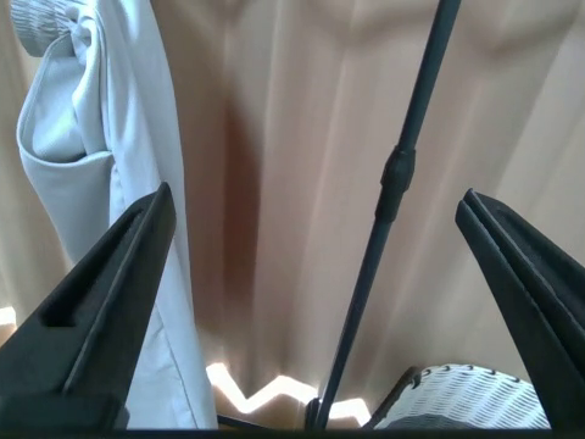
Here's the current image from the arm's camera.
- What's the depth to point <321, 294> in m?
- 0.912 m
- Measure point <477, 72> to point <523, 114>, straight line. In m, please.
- 0.096 m
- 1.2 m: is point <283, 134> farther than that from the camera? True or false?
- False
